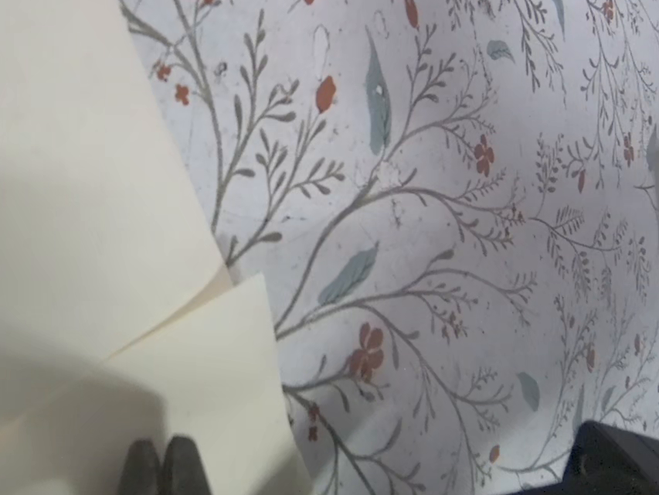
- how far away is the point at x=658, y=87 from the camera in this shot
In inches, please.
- Roughly 16.0in from the viewpoint.
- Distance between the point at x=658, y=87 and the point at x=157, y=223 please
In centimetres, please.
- Best guess: 39.9cm.
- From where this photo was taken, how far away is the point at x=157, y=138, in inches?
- I'd say 3.7in.
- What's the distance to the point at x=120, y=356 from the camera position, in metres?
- About 0.091m.
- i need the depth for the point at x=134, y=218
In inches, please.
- I'd say 3.6in.
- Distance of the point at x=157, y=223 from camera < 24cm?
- yep
